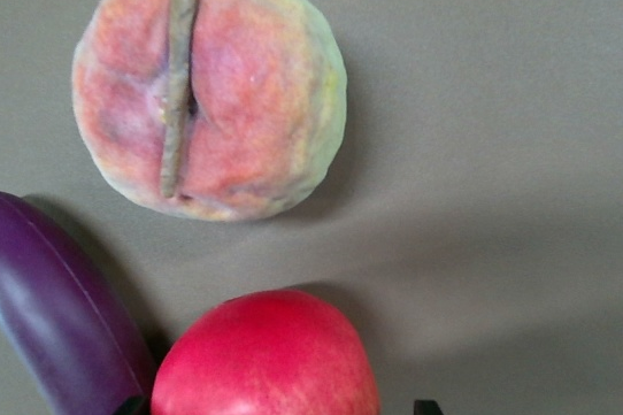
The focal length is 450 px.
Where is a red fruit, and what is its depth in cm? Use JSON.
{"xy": [264, 399], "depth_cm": 12.4}
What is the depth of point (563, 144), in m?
0.167
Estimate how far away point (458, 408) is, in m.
0.186
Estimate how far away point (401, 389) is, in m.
0.188
